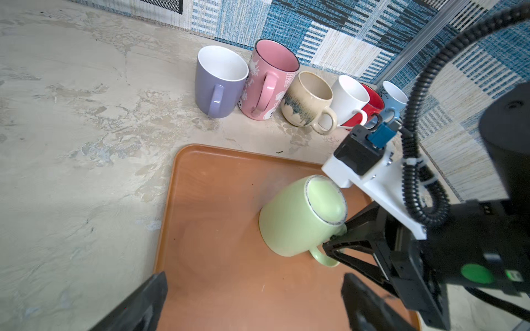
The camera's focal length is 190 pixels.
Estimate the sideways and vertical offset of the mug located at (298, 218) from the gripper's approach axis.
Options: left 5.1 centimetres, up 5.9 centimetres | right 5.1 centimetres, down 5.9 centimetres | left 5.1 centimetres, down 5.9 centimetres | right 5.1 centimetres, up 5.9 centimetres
right 5.1 centimetres, down 5.9 centimetres
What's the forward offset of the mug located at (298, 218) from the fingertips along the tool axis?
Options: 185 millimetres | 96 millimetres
96 millimetres
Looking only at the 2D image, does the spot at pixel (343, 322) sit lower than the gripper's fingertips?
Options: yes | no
yes
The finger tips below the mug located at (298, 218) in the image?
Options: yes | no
yes
